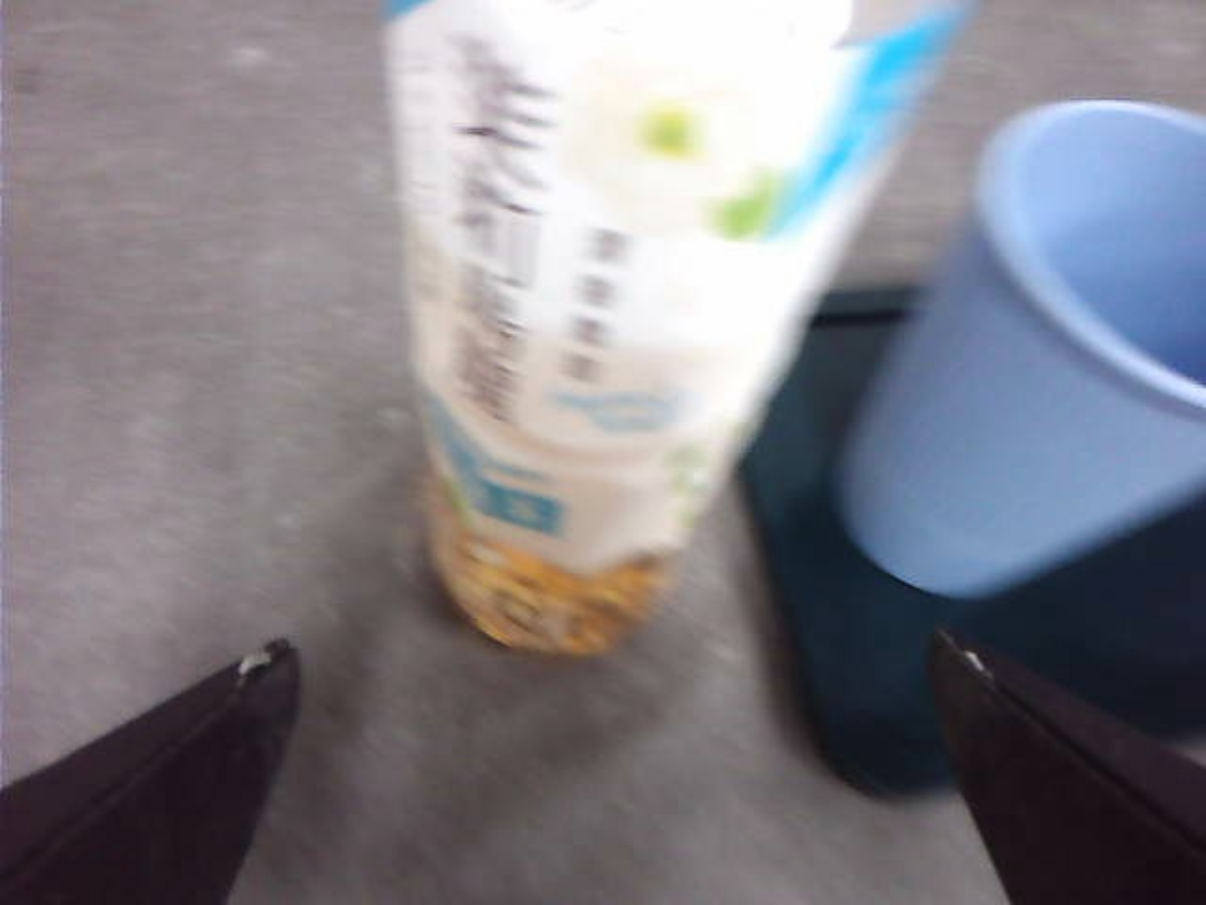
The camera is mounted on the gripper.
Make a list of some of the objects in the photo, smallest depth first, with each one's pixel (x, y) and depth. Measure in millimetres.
white snack canister: [624, 221]; 101 mm
light blue cup: [1044, 404]; 164 mm
black tray: [1122, 626]; 244 mm

